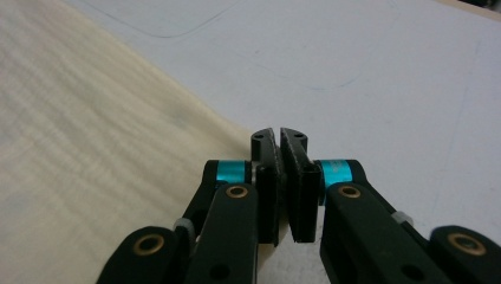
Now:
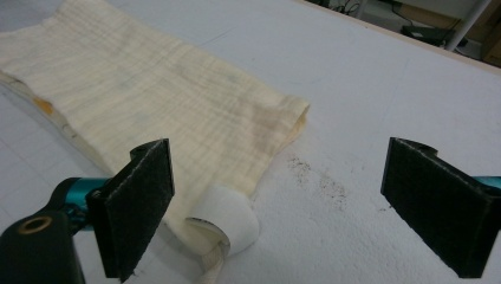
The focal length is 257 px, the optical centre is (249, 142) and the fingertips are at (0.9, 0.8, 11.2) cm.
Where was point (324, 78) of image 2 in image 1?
[358, 78]
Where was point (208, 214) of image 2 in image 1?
out of view
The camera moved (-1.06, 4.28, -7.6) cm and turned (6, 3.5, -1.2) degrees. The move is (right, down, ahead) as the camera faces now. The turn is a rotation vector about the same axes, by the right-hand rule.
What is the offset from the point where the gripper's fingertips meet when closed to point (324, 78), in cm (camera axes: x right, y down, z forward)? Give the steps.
In image 1: (358, 78)
Lens distortion: small
With the camera's turn undone = (358, 78) rotated by (-6, -3.5, 1.2) degrees = (339, 109)
Parallax in y = 109 - 78 = 31 px
Pixels from centre = 109 - 142 = -33 px
Depth = (focal length * move down - pixels from centre * move ahead) / parallax = (257 * 4.28 - (-33) * (-7.6)) / 31 = (1099.96 - 250.8) / 31 = 849.16 / 31 = 27.4 cm
Right of the camera = (x - centre x) * depth / focal length = (324 - 249) * 27.4 / 257 = 8.0 cm
Down from the camera = (y - centre y) * depth / focal length = (78 - 142) * 27.4 / 257 = -6.8 cm
Offset = (right, down, depth) - fingertips = (8.0, -6.8, 27.4) - (0.9, 0.8, 11.2) = (7.1, -7.6, 16.2) cm
Between the fingers? no
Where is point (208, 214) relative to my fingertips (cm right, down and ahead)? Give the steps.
In image 1: out of view, so can't triangulate
Estimated depth ≈ 14.1 cm
Right of the camera = (x - centre x) * depth / focal length = (208 - 249) * 14.1 / 257 = -2.2 cm
Down from the camera = (y - centre y) * depth / focal length = (214 - 142) * 14.1 / 257 = 4.0 cm
Offset = (right, down, depth) - fingertips = (-2.2, 4.0, 14.1) - (0.9, 0.8, 11.2) = (-3.1, 3.2, 2.9) cm
Between the fingers? no
